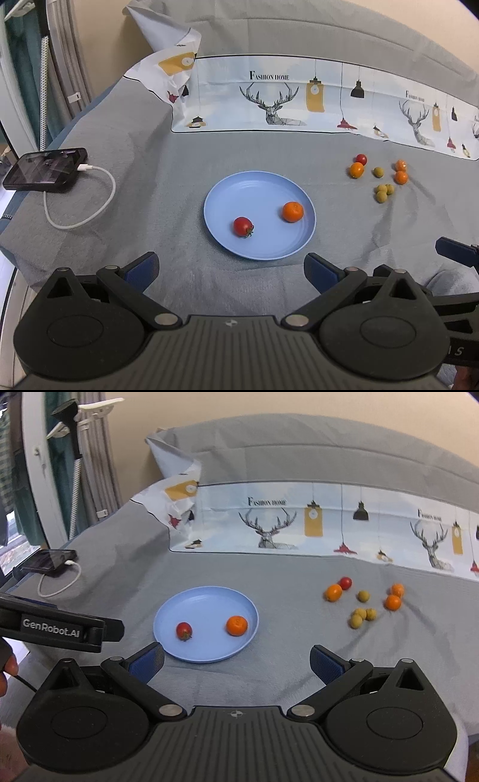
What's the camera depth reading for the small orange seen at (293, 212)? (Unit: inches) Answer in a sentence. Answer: The estimated depth of the small orange seen at (293, 212) from the camera is 14.8 in.
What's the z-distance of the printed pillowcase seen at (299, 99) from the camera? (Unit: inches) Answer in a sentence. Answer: The depth of the printed pillowcase seen at (299, 99) is 25.8 in.
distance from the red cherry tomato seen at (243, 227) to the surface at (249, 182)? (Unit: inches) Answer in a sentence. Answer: Going straight from the red cherry tomato seen at (243, 227) to the surface at (249, 182) covers 4.6 in.
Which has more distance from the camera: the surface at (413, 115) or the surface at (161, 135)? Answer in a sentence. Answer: Looking at the surface at (161, 135) and the surface at (413, 115), the one further back is the surface at (413, 115).
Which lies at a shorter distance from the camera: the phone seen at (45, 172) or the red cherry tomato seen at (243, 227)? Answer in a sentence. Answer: Of the red cherry tomato seen at (243, 227) and the phone seen at (45, 172), the one nearer the lens is the phone.
